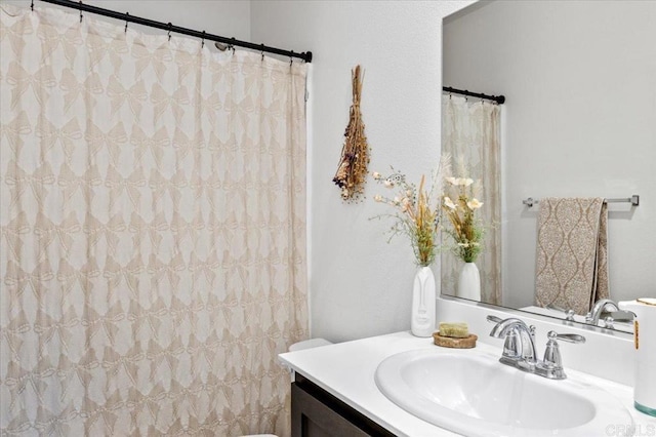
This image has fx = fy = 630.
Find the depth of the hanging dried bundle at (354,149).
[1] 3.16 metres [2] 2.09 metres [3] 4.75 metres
[2] 2.09 metres

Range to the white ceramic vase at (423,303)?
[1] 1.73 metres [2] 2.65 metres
[1] 1.73 metres

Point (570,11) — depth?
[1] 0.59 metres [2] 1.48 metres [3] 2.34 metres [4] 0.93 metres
[2] 1.48 metres

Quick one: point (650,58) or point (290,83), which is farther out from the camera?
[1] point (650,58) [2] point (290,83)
[2] point (290,83)

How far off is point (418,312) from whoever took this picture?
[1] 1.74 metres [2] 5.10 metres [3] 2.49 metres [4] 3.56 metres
[1] 1.74 metres

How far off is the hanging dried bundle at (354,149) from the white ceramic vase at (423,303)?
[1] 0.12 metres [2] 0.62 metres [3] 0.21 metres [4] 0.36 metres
[2] 0.62 metres

